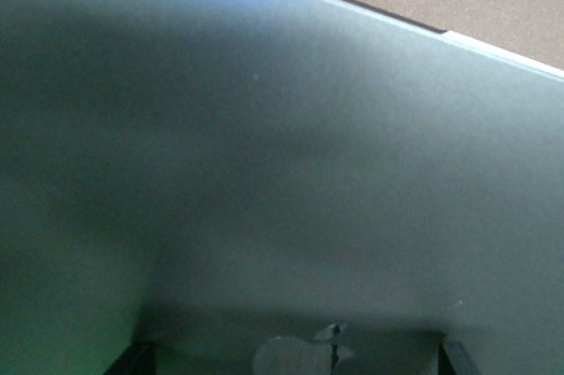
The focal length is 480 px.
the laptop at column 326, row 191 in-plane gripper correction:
Right: 9mm / up: 59mm.
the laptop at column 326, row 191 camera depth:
133mm.
